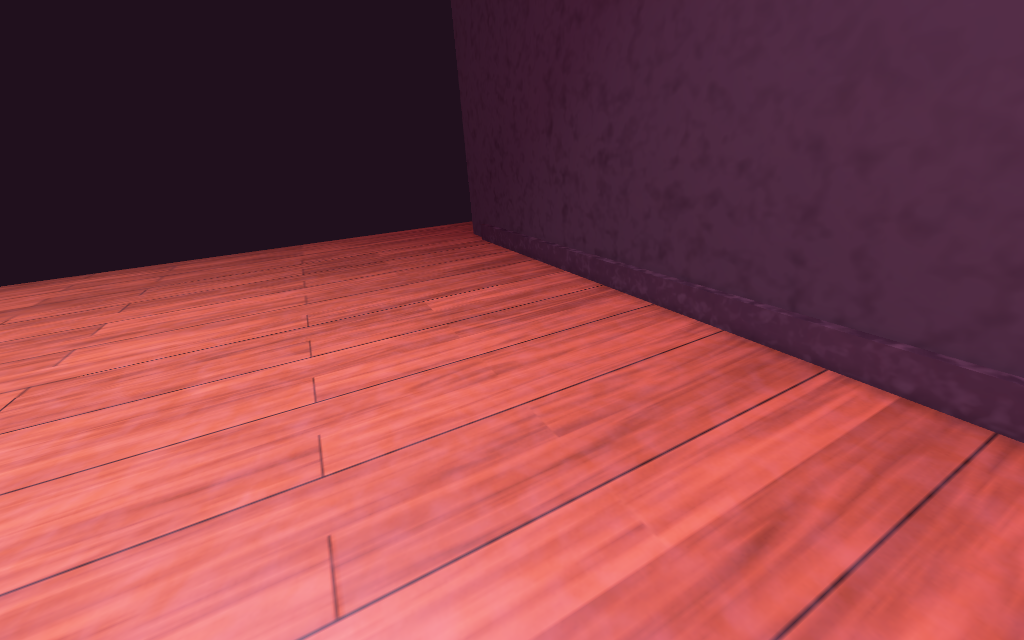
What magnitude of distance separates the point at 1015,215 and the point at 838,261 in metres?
0.229

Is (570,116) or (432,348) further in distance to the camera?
(570,116)

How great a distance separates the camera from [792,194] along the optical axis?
0.831 meters

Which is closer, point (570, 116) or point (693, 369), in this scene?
point (693, 369)

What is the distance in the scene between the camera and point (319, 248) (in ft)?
7.763

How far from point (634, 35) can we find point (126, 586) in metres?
1.514

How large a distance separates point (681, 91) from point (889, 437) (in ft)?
2.886

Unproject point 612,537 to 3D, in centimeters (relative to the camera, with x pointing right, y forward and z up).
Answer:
(12.8, 49.8, -27.8)

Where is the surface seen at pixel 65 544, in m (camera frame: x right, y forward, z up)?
(-0.616, 0.537, -0.310)

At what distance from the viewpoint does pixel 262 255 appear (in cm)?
227.5

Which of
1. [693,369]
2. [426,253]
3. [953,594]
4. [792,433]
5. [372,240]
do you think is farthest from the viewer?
[372,240]

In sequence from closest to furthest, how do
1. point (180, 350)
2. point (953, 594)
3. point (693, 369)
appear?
point (953, 594) < point (693, 369) < point (180, 350)

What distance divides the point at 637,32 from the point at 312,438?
1.290 meters

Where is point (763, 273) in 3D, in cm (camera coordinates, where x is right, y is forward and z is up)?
(59.7, 92.4, 11.0)

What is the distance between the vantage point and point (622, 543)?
489 millimetres

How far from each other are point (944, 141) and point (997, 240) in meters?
0.174

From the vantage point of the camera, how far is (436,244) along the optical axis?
7.435 ft

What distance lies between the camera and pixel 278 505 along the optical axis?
577 millimetres

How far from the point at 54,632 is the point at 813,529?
89.4cm

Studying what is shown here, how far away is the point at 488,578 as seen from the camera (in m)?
0.459

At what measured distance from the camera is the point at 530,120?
5.367ft

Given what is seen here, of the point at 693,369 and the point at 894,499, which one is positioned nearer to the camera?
the point at 894,499

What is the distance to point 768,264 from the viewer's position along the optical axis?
90.9 cm
